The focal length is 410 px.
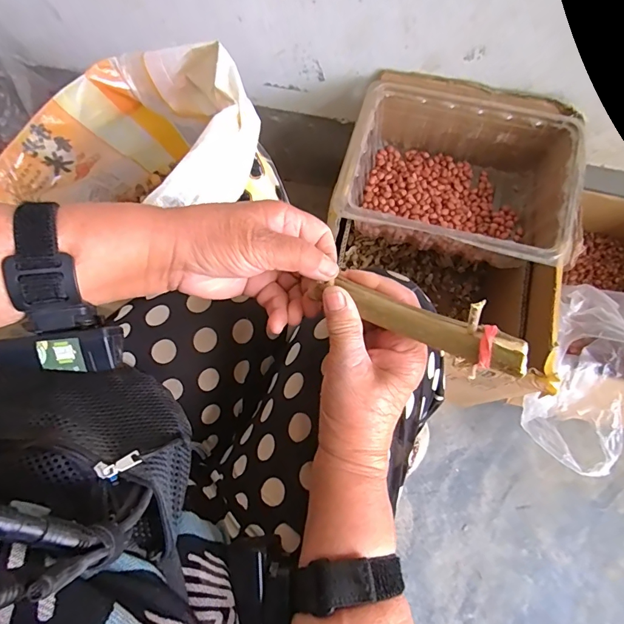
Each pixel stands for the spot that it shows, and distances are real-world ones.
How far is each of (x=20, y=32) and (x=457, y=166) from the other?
767 mm

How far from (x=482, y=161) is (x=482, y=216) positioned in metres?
0.101

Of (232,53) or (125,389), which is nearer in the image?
(125,389)

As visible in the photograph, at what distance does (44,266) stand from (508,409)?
77.9 cm

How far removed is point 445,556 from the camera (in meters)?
0.703

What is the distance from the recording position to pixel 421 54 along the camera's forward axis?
589 millimetres

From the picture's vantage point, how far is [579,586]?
707mm

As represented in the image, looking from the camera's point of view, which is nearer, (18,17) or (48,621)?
(48,621)

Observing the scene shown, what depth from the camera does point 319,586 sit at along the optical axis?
0.239 meters

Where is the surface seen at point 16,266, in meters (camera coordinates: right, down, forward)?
(-0.166, -0.026, 0.233)

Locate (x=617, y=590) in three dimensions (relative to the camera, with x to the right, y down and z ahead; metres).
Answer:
(0.521, 0.476, 0.709)

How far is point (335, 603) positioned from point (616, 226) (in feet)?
2.988

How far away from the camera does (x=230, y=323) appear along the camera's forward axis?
0.394m

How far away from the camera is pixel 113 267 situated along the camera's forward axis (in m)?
0.259

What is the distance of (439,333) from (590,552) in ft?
2.446

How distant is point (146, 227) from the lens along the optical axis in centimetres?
25.7

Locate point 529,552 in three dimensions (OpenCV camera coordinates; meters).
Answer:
(0.375, 0.414, 0.714)

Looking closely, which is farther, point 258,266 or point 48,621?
point 258,266

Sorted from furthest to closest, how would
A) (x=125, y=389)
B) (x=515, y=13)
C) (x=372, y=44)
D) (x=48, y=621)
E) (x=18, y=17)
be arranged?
(x=18, y=17)
(x=372, y=44)
(x=515, y=13)
(x=125, y=389)
(x=48, y=621)

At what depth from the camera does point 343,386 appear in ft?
0.869

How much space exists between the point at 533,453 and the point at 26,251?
0.828 m

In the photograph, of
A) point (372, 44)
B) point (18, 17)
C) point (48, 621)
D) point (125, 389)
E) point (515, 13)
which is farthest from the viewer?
point (18, 17)

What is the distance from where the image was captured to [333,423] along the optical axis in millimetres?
271
